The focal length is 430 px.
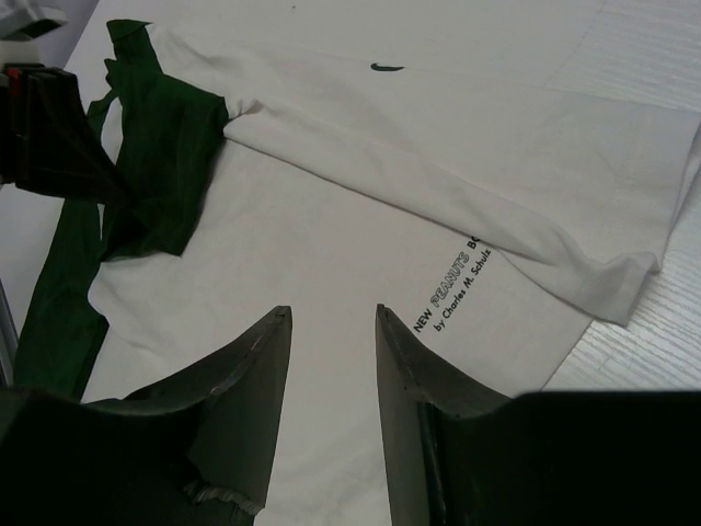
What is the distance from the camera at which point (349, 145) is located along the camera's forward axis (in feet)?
1.070

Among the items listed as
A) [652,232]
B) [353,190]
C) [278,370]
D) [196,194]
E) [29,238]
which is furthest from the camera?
[29,238]

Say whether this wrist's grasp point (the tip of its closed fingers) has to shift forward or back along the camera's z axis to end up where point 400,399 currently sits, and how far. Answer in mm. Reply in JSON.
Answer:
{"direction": "back", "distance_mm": 67}

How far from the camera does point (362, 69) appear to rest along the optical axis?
338 millimetres

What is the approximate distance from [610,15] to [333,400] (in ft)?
0.947

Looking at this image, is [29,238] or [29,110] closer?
[29,110]

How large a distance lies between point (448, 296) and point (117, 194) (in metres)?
0.326

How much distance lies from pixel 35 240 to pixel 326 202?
1.763ft

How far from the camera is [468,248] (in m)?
0.260

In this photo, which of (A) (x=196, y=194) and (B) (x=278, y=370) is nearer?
(B) (x=278, y=370)

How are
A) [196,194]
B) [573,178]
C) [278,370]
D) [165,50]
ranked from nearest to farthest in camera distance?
[278,370] → [573,178] → [196,194] → [165,50]

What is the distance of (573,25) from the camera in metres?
0.258

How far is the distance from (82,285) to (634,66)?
55.4 cm

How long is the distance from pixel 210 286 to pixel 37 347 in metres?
0.316

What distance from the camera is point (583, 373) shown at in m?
0.212

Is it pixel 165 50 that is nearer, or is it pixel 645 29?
pixel 645 29

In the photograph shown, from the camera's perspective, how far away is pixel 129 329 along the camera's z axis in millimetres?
431

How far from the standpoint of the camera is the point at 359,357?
0.282 meters

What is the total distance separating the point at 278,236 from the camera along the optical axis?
348 millimetres

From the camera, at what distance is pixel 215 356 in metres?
0.098

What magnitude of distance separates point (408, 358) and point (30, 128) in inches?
15.72

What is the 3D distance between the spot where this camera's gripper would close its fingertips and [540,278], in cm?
13.6

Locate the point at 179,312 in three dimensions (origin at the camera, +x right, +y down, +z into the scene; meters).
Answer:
(-0.159, 0.040, 0.396)

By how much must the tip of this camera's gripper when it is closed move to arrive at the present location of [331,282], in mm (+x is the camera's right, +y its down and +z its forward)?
(-8, -8, 160)

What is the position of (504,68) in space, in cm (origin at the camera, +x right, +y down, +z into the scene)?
(10.0, -13.1, 27.6)

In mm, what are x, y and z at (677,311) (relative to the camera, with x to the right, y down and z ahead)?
(152, 20, 198)

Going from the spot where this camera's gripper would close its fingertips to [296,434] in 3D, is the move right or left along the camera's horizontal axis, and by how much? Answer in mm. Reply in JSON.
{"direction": "left", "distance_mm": 31}
